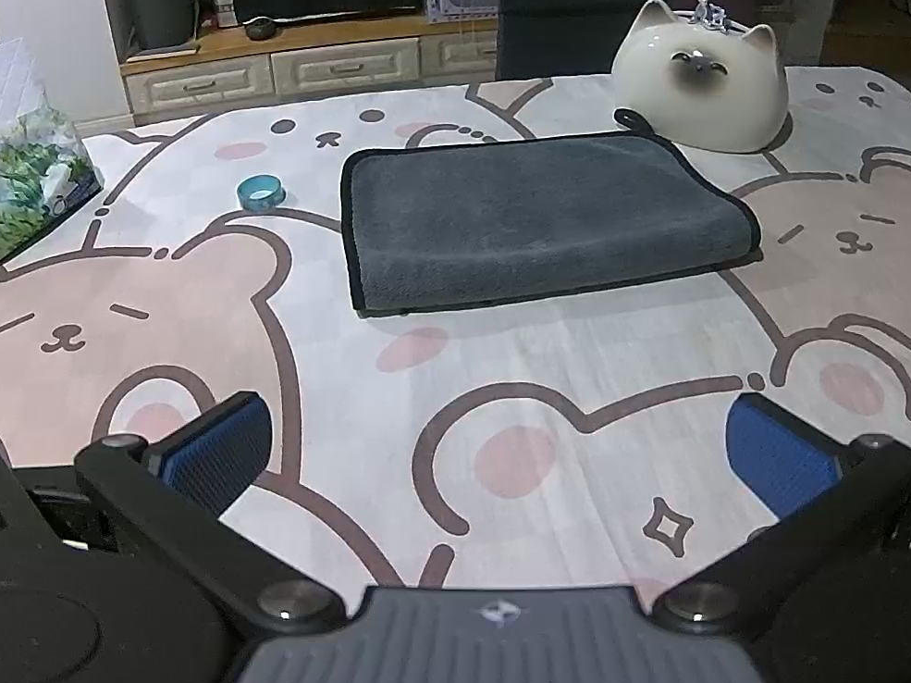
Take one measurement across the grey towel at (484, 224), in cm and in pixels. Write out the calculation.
Real size ≈ 30.0 cm
Opposite edges: (343, 235), (745, 205)
Apparent size = √((745 − 343)² + (235 − 205)²) = 403 px
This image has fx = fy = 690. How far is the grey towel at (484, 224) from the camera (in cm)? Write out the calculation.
Distance from the camera = focal length × real size / apparent size = 690 × 30.0 / 403 = 51.4 cm
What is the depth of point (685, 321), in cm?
45.7
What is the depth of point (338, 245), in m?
0.510
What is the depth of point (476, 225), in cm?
51.2
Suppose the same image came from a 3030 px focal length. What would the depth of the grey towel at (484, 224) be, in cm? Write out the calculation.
Distance from the camera = focal length × real size / apparent size = 3030 × 30.0 / 403 = 225.6 cm
